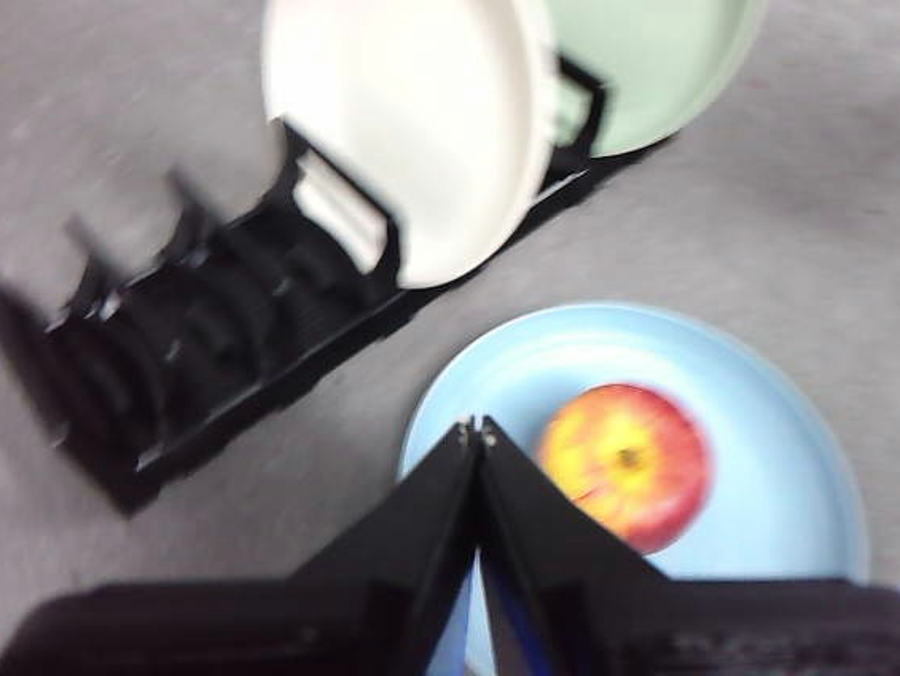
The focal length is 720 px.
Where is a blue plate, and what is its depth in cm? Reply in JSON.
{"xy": [784, 512], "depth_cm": 33.3}
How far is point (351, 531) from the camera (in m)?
0.089
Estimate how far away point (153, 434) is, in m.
0.345
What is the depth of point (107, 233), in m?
0.451
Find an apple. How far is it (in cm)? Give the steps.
Position in the image: (625, 453)
Edges: (563, 406), (698, 511)
Span in the image = √((698 - 563)² + (511 - 406)²) = 171 px
Physical span ≈ 6.2 cm
Depth = focal length × physical span / span in the image = 720 × 6.2 / 171 = 26.1 cm
